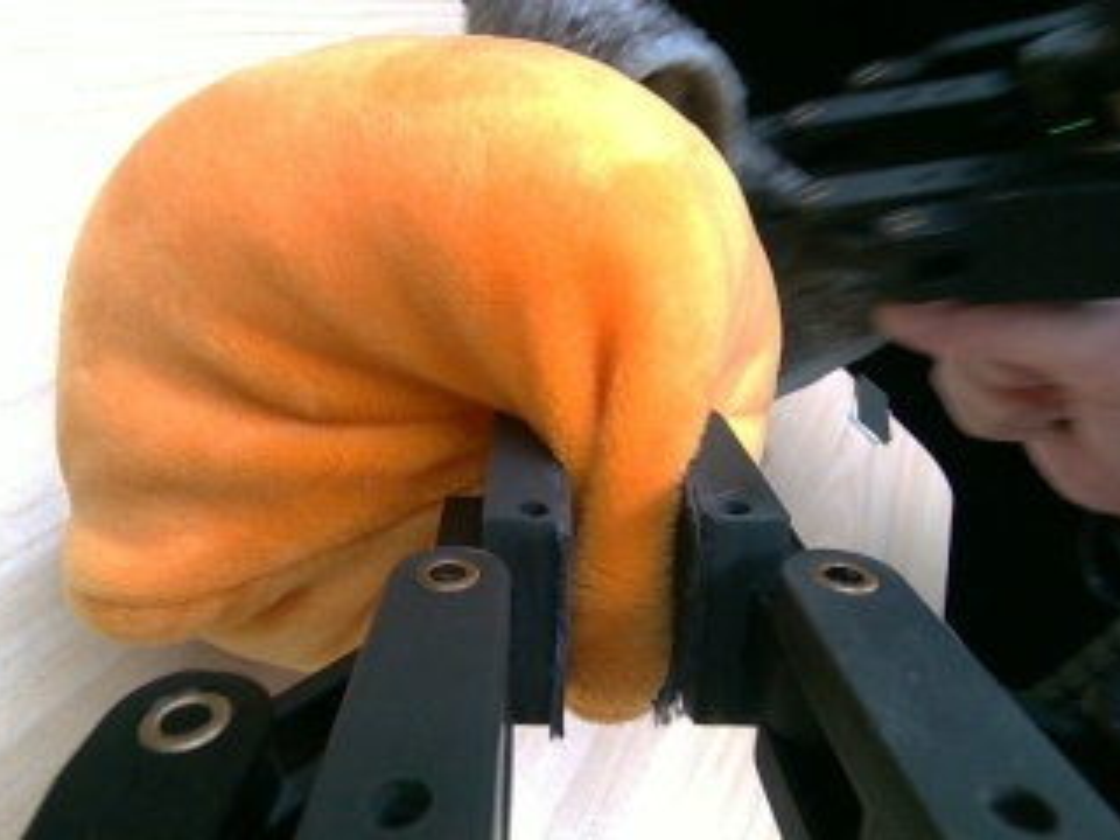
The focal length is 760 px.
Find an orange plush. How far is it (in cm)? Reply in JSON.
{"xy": [372, 299], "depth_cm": 8.3}
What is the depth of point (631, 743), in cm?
19.6
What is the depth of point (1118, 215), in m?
0.147
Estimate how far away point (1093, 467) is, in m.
0.210
